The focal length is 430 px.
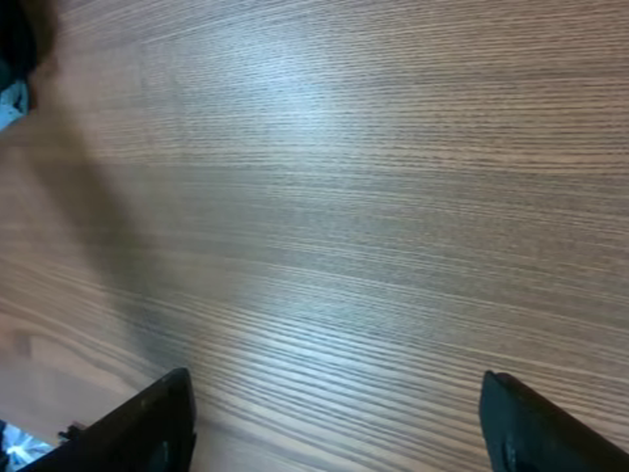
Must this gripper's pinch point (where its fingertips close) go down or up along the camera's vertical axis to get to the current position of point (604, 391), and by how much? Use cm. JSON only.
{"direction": "down", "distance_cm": 5.9}

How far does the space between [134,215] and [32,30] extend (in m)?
0.21

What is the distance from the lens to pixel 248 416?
1.336 ft

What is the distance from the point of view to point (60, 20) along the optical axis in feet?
1.38

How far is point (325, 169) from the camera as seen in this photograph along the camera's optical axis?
30.8 centimetres

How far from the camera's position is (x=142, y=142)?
1.311 ft

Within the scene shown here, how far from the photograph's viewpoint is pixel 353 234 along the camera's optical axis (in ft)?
1.01

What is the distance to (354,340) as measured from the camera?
12.86 inches

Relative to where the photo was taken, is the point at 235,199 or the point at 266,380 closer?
the point at 235,199

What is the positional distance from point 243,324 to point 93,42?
29.3 centimetres

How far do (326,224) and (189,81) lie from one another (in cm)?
16.7

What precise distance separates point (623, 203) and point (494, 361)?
0.12 meters

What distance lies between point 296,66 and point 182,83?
0.368 feet

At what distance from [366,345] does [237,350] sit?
133 mm

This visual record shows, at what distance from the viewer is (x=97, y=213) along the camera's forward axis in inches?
17.98

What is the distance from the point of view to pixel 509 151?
24.2cm

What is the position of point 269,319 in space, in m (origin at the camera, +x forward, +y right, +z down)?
(0.367, -0.037, 0.071)

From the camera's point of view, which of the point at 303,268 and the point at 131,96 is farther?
the point at 131,96

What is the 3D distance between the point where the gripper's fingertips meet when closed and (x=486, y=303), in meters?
0.20

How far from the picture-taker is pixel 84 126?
43.7cm

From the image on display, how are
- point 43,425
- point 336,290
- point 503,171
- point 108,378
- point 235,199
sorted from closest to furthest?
1. point 503,171
2. point 336,290
3. point 235,199
4. point 108,378
5. point 43,425

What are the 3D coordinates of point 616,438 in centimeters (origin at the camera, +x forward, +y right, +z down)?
(24.4, 18.4, 12.4)

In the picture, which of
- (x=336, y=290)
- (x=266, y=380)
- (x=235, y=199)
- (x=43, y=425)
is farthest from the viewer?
(x=43, y=425)

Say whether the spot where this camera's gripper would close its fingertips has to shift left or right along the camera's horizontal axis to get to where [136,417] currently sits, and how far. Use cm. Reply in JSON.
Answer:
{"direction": "left", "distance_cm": 3.6}

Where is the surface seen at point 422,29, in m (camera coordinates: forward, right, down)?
(0.253, 0.066, -0.125)

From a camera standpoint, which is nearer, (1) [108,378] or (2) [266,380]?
(2) [266,380]

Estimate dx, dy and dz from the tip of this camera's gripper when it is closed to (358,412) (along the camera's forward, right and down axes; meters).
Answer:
(0.245, 0.029, 0.107)
